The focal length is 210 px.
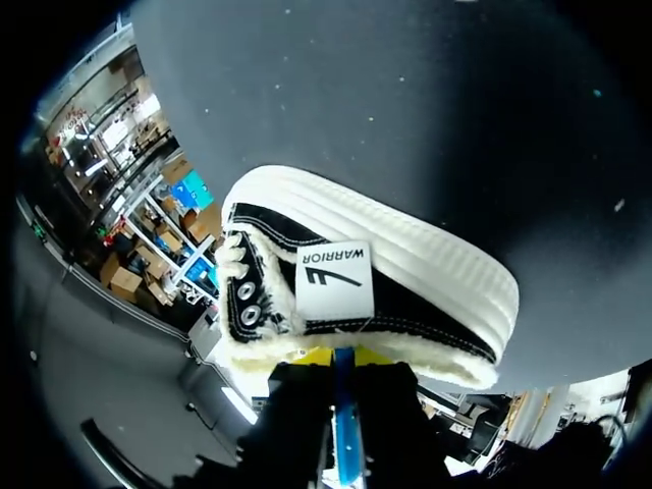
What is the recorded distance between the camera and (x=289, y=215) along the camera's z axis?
118 mm

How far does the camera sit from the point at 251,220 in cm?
13.1

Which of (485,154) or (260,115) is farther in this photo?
(260,115)

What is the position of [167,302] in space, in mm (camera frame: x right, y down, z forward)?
(-2569, 617, 2394)

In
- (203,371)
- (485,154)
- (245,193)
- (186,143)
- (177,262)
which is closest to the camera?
(485,154)

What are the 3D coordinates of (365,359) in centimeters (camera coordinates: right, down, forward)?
(1.1, 4.1, 8.3)

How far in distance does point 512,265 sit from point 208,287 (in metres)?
3.79

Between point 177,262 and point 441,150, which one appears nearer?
point 441,150

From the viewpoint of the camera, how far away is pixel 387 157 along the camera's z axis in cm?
8.4

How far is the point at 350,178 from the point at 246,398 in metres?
4.03

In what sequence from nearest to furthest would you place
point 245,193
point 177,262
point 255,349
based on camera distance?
point 255,349 < point 245,193 < point 177,262

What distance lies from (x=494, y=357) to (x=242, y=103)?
8.20 inches

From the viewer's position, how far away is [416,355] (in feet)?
0.27

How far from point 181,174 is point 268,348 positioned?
1.56m

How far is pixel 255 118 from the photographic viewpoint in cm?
11.4

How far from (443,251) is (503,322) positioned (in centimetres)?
4.6

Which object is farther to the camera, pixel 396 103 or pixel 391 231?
pixel 391 231

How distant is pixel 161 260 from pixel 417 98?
10.267 feet

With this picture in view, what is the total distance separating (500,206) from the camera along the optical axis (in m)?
0.06

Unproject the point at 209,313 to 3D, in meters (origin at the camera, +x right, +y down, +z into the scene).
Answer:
(-2.453, 0.990, 3.415)

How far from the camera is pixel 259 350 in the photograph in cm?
9.2

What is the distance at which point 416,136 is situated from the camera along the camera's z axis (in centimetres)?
6.7

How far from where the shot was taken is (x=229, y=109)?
0.12 m
